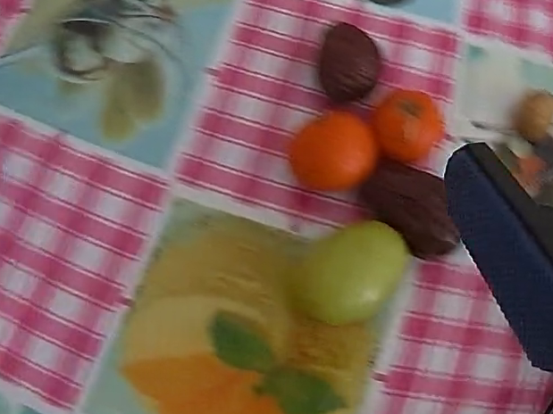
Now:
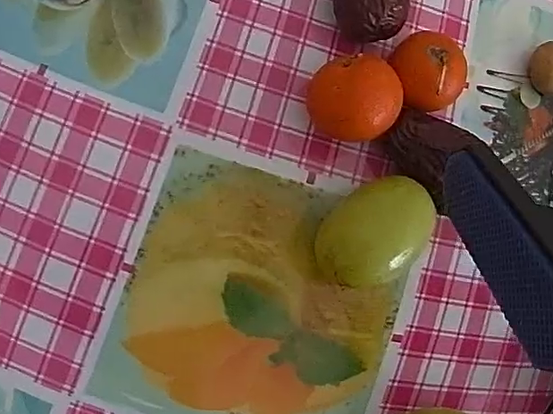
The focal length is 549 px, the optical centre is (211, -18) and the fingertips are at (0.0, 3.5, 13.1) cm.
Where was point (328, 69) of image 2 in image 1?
[308, 127]
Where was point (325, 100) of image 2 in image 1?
[303, 153]
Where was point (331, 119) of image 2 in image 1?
[308, 170]
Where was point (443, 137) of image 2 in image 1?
[421, 187]
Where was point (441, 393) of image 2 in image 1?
out of view
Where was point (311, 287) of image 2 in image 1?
[293, 325]
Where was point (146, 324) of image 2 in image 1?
[140, 352]
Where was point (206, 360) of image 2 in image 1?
[194, 387]
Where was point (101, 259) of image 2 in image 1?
[103, 293]
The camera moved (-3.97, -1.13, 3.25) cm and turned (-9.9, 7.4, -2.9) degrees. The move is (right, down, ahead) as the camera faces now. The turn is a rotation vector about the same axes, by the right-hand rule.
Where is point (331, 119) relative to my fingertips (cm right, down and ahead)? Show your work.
In image 1: (308, 170)
Lens distortion: significant, but it mostly cancels in the depth
Without the rotation = (308, 170) rotated by (9.9, -7.4, 2.9) degrees = (227, 70)
Parallax in x = 227 − 331 = -104 px
Pixels from centre = 227 − 211 = 16 px
Depth = (focal length × move right − pixels from centre × move ahead) ÷ parallax = (549 × (-3.97) − 16 × 3.25) ÷ (-104) = (-2179.53 − 52) ÷ (-104) = -2231.53 ÷ (-104) = 21.5 cm
Right of the camera ≈ 4.9 cm
Down from the camera ≈ 5.5 cm
Offset = (right, down, depth) − fingertips = (4.9, 5.5, 21.5) − (0.0, 3.5, 13.1) = (4.9, 2.0, 8.4) cm
Would the fingertips close on that exact spot? no
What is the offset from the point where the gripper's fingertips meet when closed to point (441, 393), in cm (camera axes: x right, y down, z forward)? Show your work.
In image 1: out of view, so can't triangulate
Depth ≈ 17.4 cm
Right of the camera ≈ 10.0 cm
Down from the camera ≈ 18.0 cm
Offset = (right, down, depth) − fingertips = (10.0, 18.0, 17.4) − (0.0, 3.5, 13.1) = (10.0, 14.5, 4.3) cm
Would the fingertips close on that exact spot? no
